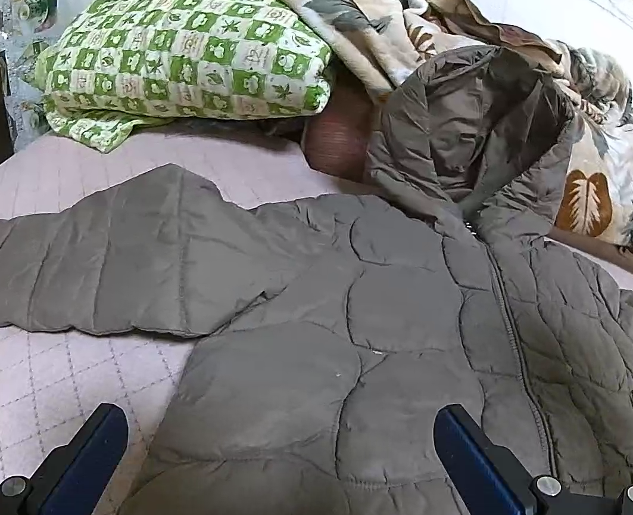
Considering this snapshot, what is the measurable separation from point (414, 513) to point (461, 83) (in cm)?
43.3

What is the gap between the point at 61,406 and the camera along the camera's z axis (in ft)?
0.609

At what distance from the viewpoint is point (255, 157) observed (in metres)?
0.524

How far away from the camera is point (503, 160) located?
446 millimetres

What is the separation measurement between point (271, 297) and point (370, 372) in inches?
3.47

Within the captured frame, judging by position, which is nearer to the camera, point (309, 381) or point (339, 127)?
point (309, 381)

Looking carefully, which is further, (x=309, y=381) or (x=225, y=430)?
(x=309, y=381)

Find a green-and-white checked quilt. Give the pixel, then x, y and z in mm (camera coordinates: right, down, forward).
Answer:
(177,57), at (-180, -281, 425)

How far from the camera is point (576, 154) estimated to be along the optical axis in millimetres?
479

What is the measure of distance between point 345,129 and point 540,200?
0.996 feet

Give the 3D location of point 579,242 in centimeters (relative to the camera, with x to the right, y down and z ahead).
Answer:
(45.2, -3.9, 51.2)

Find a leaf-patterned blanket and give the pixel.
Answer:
[611, 188]

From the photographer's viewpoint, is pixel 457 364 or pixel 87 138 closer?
pixel 457 364

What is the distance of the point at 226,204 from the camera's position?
320mm

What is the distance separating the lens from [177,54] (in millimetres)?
423

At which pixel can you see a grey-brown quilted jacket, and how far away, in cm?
(344,354), 23.3 cm

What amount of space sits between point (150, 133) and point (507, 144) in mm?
537

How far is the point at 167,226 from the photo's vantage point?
275 mm

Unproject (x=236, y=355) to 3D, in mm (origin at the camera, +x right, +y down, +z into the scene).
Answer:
(-49, 60, 216)

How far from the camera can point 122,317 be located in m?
0.229

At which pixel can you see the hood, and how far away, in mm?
(468, 141), 436 mm
